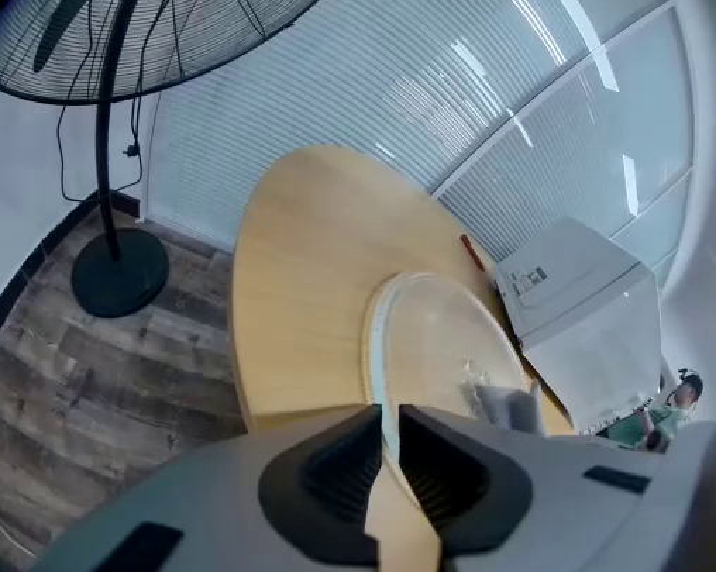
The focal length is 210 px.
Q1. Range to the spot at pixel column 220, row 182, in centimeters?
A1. 71.5 centimeters.

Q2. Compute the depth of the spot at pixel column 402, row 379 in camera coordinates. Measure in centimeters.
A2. 12.9 centimeters.

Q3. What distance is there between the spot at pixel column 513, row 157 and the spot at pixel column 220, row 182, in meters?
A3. 1.104 meters.

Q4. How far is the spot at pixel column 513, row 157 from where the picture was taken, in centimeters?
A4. 62.3 centimeters.

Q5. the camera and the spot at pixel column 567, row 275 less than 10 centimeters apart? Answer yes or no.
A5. No.

